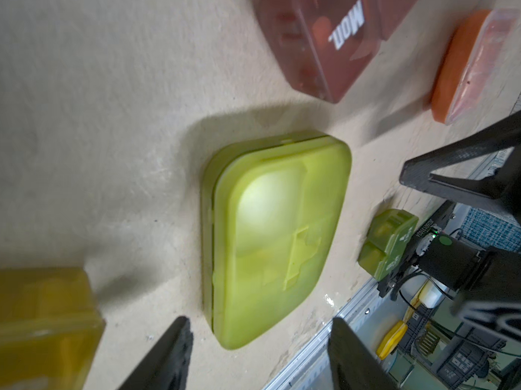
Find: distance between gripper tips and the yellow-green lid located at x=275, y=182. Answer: 2.1 in.
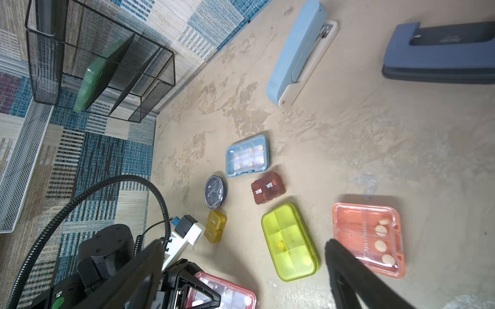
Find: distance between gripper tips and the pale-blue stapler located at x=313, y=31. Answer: 12.0 in.
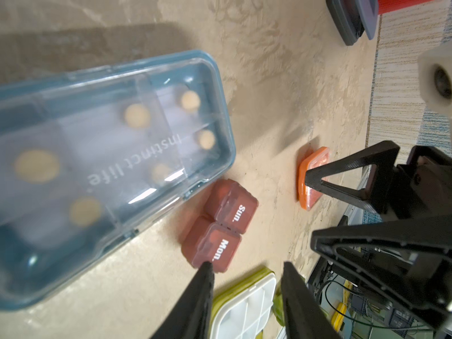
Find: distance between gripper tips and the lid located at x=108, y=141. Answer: 3.4 in.
